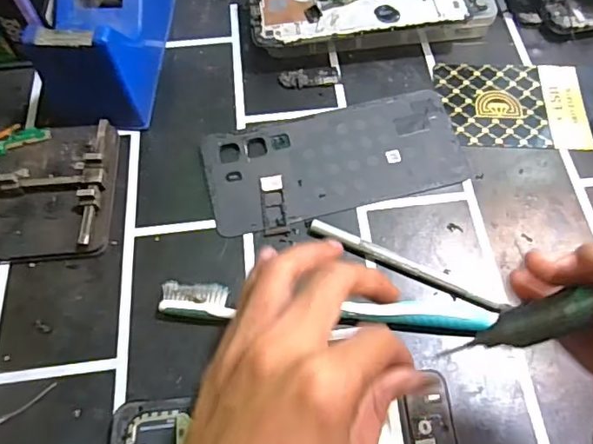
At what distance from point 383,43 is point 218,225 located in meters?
0.184

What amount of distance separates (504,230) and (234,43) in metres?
0.233

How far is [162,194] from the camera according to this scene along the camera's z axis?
13.76 inches

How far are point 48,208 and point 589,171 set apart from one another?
33.9 centimetres

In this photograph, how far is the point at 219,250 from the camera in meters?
0.329

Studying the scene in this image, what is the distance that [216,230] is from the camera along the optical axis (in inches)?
13.24

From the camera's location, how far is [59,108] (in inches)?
14.05

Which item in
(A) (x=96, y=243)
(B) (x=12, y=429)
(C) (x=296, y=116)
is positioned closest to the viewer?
(B) (x=12, y=429)

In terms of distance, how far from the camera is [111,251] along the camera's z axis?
1.086ft

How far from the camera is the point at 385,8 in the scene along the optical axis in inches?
14.69

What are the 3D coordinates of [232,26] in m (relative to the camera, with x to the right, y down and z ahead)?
(-0.049, -0.150, 0.408)

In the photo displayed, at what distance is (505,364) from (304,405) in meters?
0.160

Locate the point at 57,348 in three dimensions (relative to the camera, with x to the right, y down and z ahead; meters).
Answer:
(-0.126, 0.066, 0.306)

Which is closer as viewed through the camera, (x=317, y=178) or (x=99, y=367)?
(x=99, y=367)

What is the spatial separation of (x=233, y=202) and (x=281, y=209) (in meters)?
0.030

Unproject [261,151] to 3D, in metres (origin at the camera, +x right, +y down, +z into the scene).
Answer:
(-0.023, -0.046, 0.354)

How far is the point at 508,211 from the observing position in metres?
0.338

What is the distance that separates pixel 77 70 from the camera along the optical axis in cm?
32.5

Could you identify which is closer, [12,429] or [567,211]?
[12,429]

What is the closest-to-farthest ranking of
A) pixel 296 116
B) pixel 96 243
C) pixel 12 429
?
pixel 12 429 < pixel 96 243 < pixel 296 116

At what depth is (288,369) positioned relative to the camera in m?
0.192

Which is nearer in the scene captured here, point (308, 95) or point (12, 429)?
point (12, 429)

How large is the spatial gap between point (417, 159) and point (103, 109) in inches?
8.02
